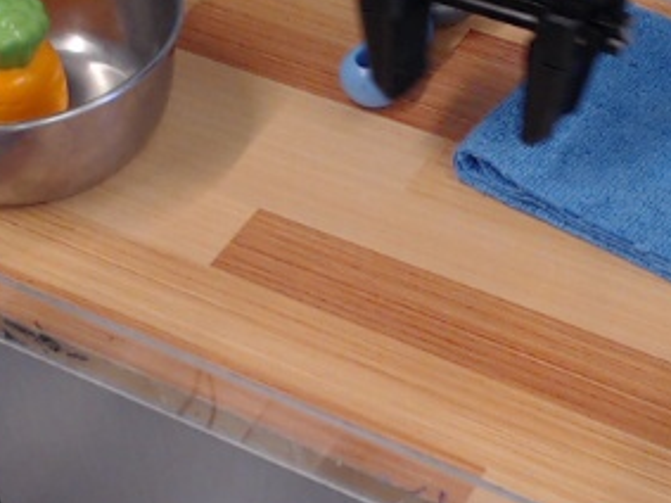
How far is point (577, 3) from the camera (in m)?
0.45
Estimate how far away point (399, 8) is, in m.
0.47
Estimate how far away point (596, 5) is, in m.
0.45
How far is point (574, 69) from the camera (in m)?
0.45
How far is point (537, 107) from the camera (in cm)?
46.7
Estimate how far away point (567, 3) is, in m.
0.45
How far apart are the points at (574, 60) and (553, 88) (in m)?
0.01
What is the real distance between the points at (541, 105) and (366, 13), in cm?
6.7
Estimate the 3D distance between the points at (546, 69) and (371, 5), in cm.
6.4
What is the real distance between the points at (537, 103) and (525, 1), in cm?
3.3
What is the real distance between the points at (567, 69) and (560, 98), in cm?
1.2
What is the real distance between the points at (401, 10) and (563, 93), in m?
0.06
